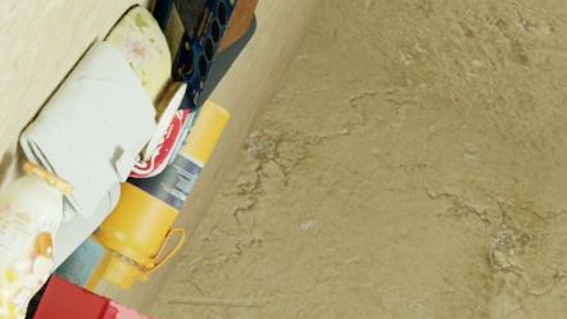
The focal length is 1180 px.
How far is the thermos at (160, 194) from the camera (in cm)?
133.2
